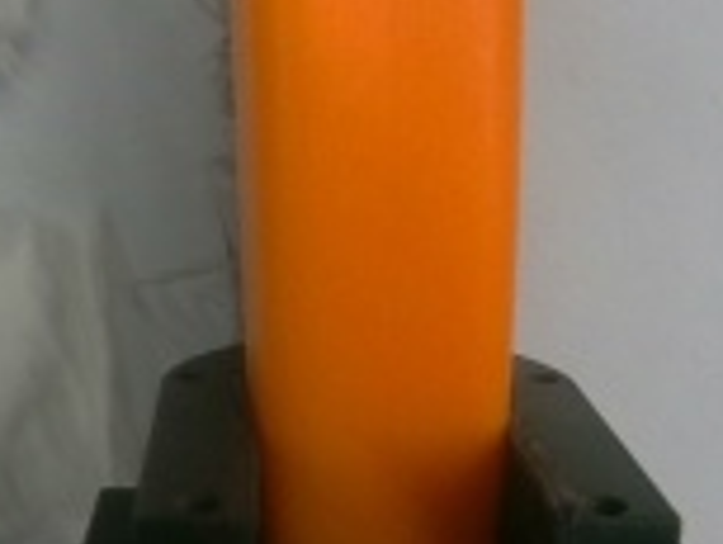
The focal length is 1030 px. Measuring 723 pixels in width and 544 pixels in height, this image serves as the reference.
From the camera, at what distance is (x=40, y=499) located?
0.143m

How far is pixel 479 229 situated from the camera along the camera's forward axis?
84mm

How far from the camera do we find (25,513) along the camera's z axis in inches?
5.61

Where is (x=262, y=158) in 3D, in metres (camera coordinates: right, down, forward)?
(-0.008, -0.009, 0.084)

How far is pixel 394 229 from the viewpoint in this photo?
0.083m

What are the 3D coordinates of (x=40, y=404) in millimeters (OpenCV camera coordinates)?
(-46, 19, 141)

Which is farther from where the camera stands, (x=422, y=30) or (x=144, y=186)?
(x=144, y=186)

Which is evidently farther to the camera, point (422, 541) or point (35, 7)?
point (35, 7)

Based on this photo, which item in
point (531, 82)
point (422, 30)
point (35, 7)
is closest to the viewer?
point (422, 30)

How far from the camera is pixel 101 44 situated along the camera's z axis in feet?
0.491

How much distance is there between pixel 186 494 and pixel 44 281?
7.5 centimetres

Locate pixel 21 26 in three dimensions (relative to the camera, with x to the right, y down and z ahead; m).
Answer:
(-0.049, -0.035, 0.146)

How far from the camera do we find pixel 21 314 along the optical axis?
0.462 ft

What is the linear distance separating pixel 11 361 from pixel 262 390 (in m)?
0.065

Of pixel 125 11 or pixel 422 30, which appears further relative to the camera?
pixel 125 11

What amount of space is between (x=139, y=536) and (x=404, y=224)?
0.032 metres

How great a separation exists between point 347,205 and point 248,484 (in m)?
0.023

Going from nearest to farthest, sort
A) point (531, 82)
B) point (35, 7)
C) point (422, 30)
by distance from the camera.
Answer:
1. point (422, 30)
2. point (35, 7)
3. point (531, 82)

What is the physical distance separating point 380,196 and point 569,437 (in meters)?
0.027

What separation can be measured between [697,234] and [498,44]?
10.2cm

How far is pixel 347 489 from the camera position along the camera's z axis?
0.086 metres

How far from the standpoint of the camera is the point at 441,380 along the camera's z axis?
85mm

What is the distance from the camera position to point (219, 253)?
0.153 m
